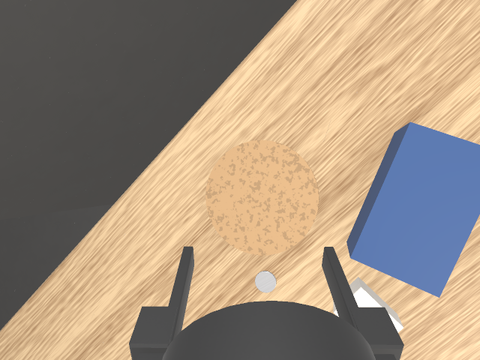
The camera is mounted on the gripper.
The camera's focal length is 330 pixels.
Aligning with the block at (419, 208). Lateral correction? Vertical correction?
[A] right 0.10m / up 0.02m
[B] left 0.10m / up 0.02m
A
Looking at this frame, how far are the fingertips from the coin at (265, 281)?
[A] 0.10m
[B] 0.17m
A
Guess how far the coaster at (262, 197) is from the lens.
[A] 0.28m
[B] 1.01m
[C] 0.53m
A
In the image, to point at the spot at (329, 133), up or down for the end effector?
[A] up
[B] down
A
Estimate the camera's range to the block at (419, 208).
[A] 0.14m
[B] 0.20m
B
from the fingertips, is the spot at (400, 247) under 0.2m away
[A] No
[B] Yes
B
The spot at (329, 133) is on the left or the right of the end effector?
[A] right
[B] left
A
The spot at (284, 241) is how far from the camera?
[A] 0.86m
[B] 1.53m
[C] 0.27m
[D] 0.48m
C
